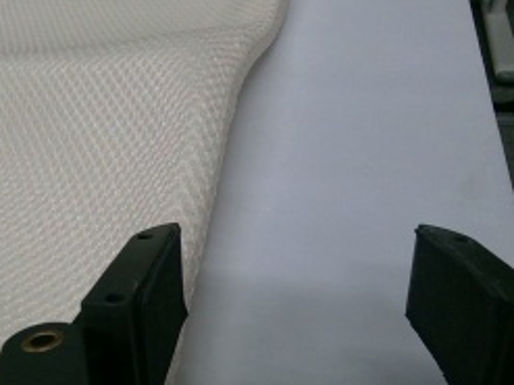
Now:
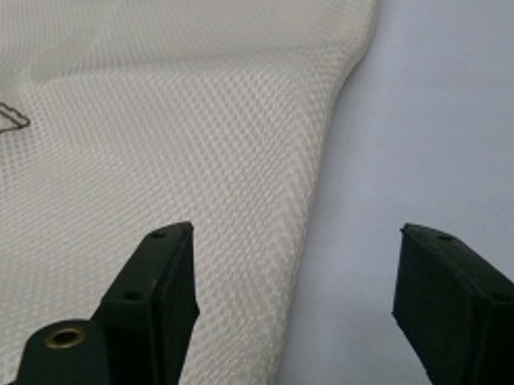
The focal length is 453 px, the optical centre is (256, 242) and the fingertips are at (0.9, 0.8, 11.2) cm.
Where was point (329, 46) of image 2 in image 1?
[231, 30]
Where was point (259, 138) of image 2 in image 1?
[152, 129]
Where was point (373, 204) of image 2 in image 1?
[284, 198]
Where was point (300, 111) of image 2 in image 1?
[196, 97]
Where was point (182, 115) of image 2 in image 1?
[67, 108]
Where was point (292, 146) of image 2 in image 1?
[186, 136]
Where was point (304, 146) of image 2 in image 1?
[201, 135]
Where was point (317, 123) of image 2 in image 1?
[215, 110]
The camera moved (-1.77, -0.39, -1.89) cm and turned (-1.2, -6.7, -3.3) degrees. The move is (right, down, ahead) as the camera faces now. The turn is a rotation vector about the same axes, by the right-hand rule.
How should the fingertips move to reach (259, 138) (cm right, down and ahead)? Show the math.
Same point in image 1: (152, 129)
Lens distortion: small
Without the rotation = (152, 129) rotated by (1.2, 6.7, 3.3) degrees = (213, 117)
Shift in x = 213 - 259 = -46 px
Pixels from centre = 213 - 256 = -43 px
Depth = (focal length × move right - pixels from centre × move ahead) / shift = (453 × (-1.77) - (-43) × (-1.89)) / (-46) = (-801.81 - 81.27) / (-46) = -883.08 / (-46) = 19.2 cm
Right of the camera = (x - centre x) × depth / focal length = (259 - 256) × 19.2 / 453 = 0.1 cm
Down from the camera = (y - centre y) × depth / focal length = (138 - 242) × 19.2 / 453 = -4.4 cm
From the fingertips = (right, down, depth) - fingertips = (0.1, -4.4, 19.2) - (0.9, 0.8, 11.2) = (-0.8, -5.2, 8.0) cm
Between the fingers? no
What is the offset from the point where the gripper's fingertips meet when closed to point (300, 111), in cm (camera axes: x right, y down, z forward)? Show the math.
Same point in image 1: (196, 97)
Lens distortion: small
Without the rotation = (196, 97) rotated by (1.2, 6.7, 3.3) degrees = (258, 86)
Shift in x = 258 - 300 = -42 px
Pixels from centre = 258 - 256 = 2 px
Depth = (focal length × move right - pixels from centre × move ahead) / shift = (453 × (-1.77) - 2 × (-1.89)) / (-42) = (-801.81 - (-3.78)) / (-42) = -798.03 / (-42) = 19.0 cm
Right of the camera = (x - centre x) × depth / focal length = (300 - 256) × 19.0 / 453 = 1.8 cm
Down from the camera = (y - centre y) × depth / focal length = (111 - 242) × 19.0 / 453 = -5.5 cm
From the fingertips = (right, down, depth) - fingertips = (1.8, -5.5, 19.0) - (0.9, 0.8, 11.2) = (0.9, -6.3, 7.8) cm
Between the fingers? no
